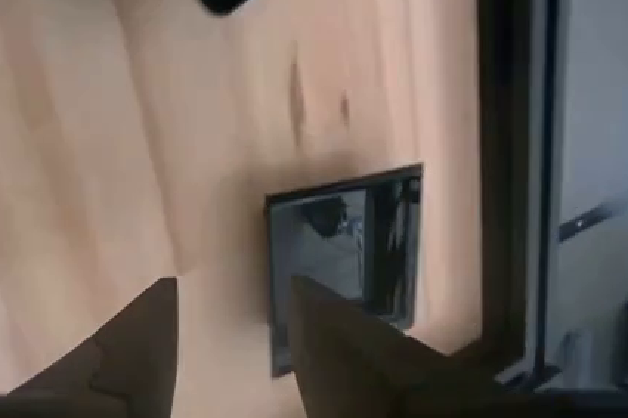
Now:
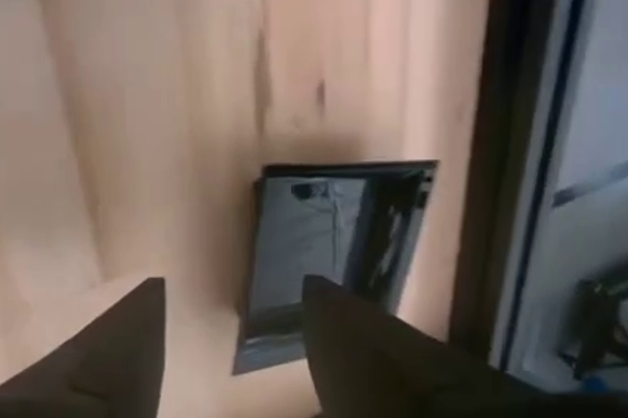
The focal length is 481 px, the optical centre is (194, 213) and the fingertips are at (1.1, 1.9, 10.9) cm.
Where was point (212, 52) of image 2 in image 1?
[256, 81]
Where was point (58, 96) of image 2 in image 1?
[141, 123]
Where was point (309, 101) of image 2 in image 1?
[335, 115]
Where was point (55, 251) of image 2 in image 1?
[139, 248]
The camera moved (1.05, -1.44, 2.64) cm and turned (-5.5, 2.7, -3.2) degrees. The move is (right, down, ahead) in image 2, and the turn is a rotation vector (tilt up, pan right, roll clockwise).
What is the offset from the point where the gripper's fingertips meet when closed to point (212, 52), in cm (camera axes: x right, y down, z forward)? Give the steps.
Same point in image 1: (256, 81)
Lens distortion: small
Corrected for the turn = (256, 81) rotated by (5.5, -2.7, 3.2) degrees = (243, 34)
Parallax in x = 243 − 212 = 31 px
Pixels from centre = 243 − 194 = 49 px
Depth = (focal length × move right − pixels from centre × move ahead) / parallax = (481 × 1.05 − 49 × 2.64) / 31 = (505.05 − 129.36) / 31 = 375.69 / 31 = 12.1 cm
Right of the camera = (x − centre x) × depth / focal length = (212 − 194) × 12.1 / 481 = 0.5 cm
Down from the camera = (y − centre y) × depth / focal length = (52 − 213) × 12.1 / 481 = -4.1 cm
Offset = (right, down, depth) − fingertips = (0.5, -4.1, 12.1) − (1.1, 1.9, 10.9) = (-0.6, -6.0, 1.2) cm
Between the fingers? no
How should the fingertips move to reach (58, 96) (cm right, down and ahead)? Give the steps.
Same point in image 1: (141, 123)
Lens distortion: small
Corrected for the turn = (141, 123) rotated by (5.5, -2.7, 3.2) degrees = (123, 70)
Parallax in x = 123 − 58 = 65 px
Pixels from centre = 123 − 194 = -71 px
Depth = (focal length × move right − pixels from centre × move ahead) / parallax = (481 × 1.05 − (-71) × 2.64) / 65 = (505.05 − (-187.44)) / 65 = 692.49 / 65 = 10.7 cm
Right of the camera = (x − centre x) × depth / focal length = (58 − 194) × 10.7 / 481 = -3.0 cm
Down from the camera = (y − centre y) × depth / focal length = (96 − 213) × 10.7 / 481 = -2.6 cm
Offset = (right, down, depth) − fingertips = (-3.0, -2.6, 10.7) − (1.1, 1.9, 10.9) = (-4.1, -4.5, -0.2) cm
Between the fingers? no
